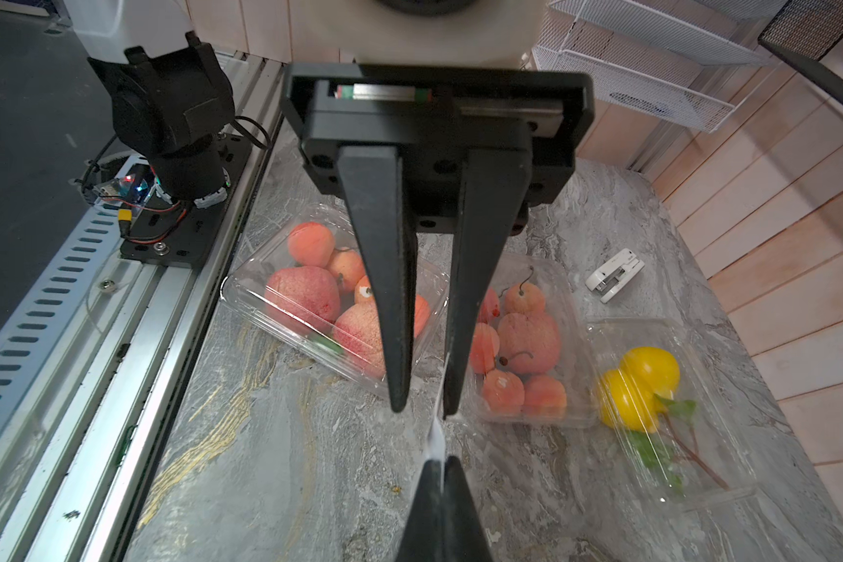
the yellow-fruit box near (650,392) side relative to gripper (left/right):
right
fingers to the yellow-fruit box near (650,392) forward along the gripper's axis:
0.195 metres
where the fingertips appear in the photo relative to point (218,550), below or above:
above
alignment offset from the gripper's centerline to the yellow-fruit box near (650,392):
right 0.209 metres; down 0.149 metres
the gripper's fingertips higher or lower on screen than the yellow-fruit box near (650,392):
lower
